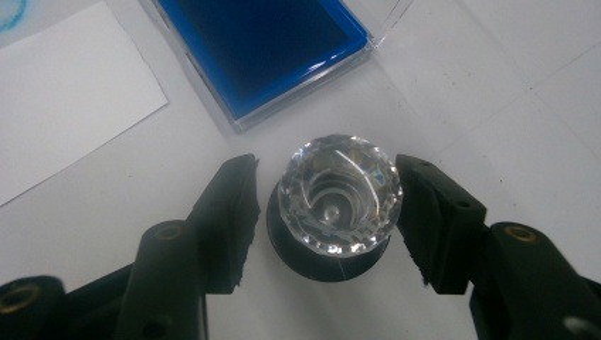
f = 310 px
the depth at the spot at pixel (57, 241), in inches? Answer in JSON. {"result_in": 5.7}
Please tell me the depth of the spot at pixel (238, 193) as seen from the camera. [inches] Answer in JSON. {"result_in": 3.3}
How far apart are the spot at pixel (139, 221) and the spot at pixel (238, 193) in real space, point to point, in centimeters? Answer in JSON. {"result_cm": 9.3}
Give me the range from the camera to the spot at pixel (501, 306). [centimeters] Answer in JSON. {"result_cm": 6.0}
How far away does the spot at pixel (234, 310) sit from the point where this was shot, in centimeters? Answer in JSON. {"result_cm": 14.0}
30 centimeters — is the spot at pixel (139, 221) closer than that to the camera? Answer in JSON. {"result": true}
